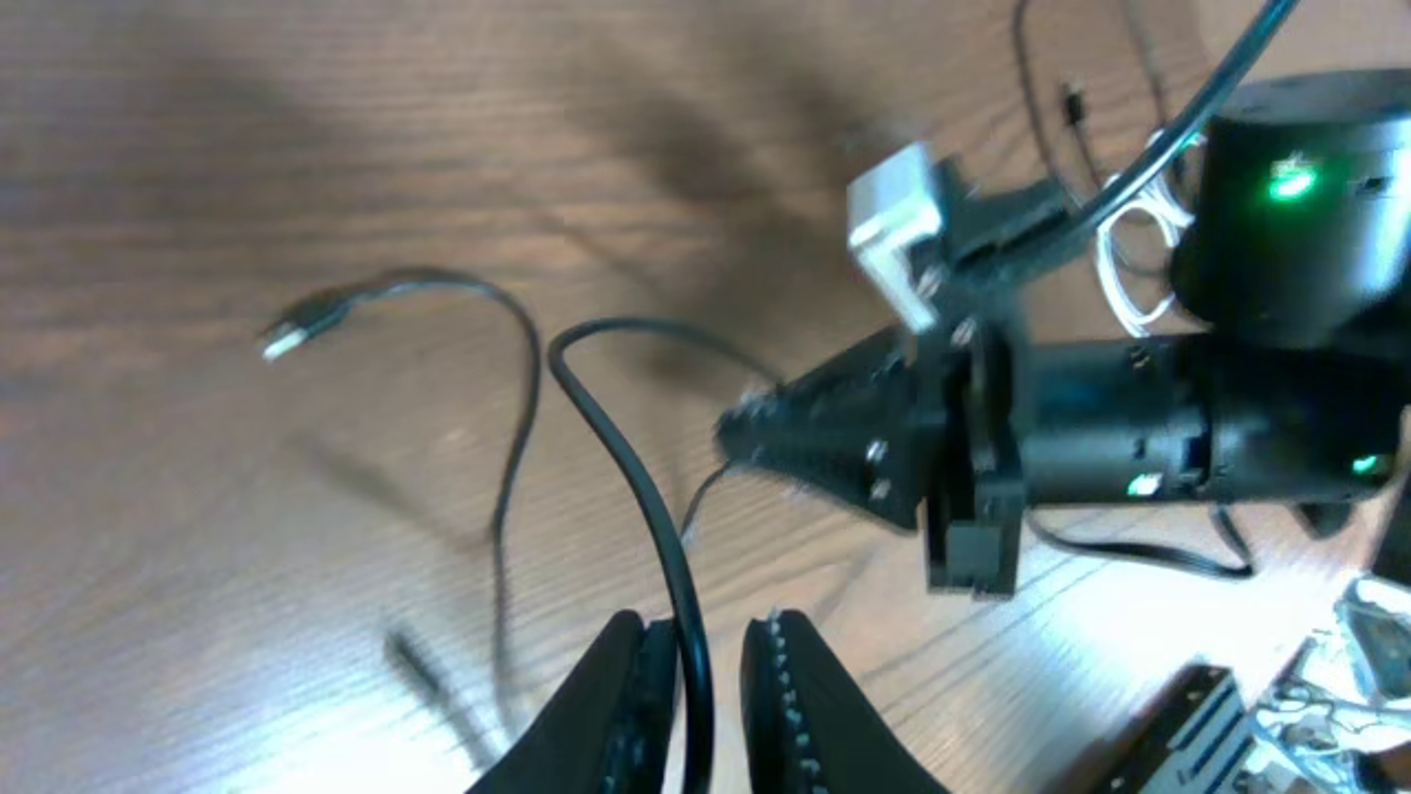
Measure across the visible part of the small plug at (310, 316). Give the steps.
Real span ≈ 3.3 cm
Edge pixels: (264, 343), (346, 297)
Span in pixels = √((346 - 264)² + (343 - 297)²) = 94 px
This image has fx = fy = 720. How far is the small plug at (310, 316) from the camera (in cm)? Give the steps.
Depth = focal length · real span / span in pixels = 720 · 3.3 / 94 = 25.3 cm
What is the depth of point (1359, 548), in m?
0.702
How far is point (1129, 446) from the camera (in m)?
0.215
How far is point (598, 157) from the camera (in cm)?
34.0
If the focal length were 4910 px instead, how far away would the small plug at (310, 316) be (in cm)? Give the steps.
Depth = focal length · real span / span in pixels = 4910 · 3.3 / 94 = 172.4 cm
